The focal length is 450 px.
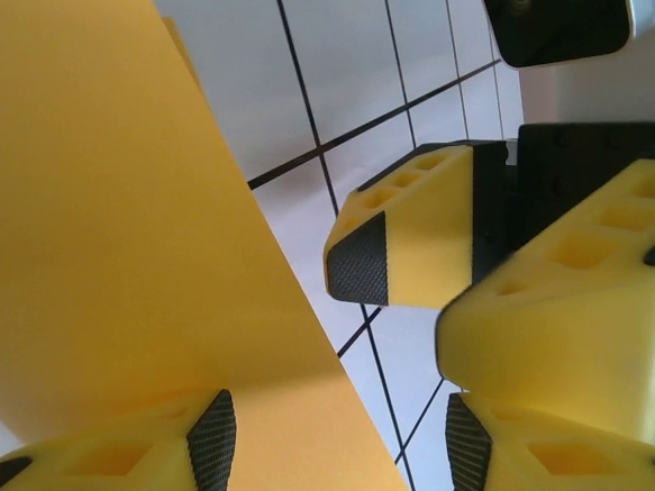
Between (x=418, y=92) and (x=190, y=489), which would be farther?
(x=418, y=92)

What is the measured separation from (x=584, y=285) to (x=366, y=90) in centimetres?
20.1

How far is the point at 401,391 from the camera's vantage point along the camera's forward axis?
11.23 inches

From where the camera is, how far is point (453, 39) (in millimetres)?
348

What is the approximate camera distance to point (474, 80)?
0.386 meters

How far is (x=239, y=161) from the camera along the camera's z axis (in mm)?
177

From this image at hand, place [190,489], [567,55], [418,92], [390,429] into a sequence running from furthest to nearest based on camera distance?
[418,92], [390,429], [567,55], [190,489]

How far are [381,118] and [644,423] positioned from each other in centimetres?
21.6

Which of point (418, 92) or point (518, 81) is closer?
point (418, 92)

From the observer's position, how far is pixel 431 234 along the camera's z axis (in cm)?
13.7

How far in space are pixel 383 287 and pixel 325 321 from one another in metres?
0.094

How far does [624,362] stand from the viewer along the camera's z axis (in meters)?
0.073

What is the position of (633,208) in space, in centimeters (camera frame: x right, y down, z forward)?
(5.9, -0.7, 8.4)

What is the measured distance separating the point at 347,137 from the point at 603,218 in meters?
0.162

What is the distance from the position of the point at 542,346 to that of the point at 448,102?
0.300 meters

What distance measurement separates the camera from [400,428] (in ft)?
0.932

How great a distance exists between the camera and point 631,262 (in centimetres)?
7.2

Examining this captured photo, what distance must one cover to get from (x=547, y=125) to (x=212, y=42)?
12.1cm

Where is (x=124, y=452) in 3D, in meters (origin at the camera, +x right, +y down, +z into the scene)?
(-0.032, 0.033, 0.071)

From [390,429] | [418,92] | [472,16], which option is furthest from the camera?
[472,16]

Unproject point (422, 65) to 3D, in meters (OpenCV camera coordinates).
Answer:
(0.066, -0.124, 0.305)

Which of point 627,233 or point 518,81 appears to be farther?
point 518,81

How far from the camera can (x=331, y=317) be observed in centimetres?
22.5
